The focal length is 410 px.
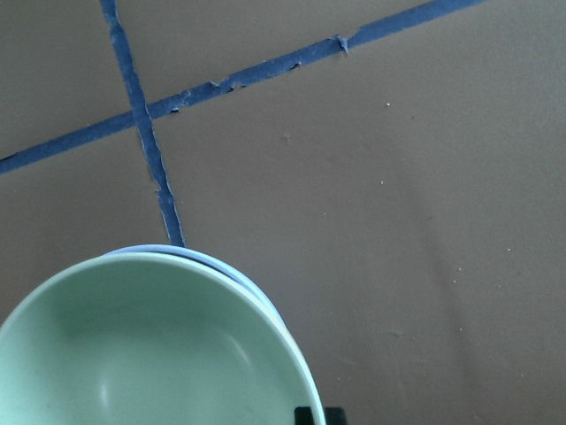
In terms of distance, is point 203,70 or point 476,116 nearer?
point 476,116

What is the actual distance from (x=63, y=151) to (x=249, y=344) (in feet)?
0.559

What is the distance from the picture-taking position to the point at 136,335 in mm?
192

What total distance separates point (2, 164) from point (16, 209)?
0.102ft

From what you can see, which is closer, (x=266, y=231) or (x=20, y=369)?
(x=20, y=369)

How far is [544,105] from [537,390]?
0.154 metres

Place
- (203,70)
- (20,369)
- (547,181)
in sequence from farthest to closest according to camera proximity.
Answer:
(203,70)
(547,181)
(20,369)

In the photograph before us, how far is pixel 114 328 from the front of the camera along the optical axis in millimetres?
189

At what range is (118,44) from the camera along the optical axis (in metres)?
0.253

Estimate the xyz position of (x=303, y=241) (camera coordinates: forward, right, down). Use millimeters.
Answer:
(237, 11, 17)

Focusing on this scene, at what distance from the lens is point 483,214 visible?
224 mm

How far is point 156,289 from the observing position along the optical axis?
186 millimetres

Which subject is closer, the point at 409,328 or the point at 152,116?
the point at 409,328

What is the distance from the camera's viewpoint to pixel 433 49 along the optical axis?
0.749 ft

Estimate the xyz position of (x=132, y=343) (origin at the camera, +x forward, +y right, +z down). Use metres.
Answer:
(0.192, -0.071, 0.062)

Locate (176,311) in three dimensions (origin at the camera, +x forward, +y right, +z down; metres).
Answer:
(0.192, -0.051, 0.047)

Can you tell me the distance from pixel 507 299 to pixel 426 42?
14.9cm

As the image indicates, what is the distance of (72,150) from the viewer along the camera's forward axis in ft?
0.844

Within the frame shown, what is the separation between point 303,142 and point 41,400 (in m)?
0.179

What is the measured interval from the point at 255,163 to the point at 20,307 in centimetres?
13.6

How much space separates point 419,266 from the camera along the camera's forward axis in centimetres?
22.9

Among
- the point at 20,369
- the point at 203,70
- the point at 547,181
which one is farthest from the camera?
the point at 203,70

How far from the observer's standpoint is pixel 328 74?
236mm
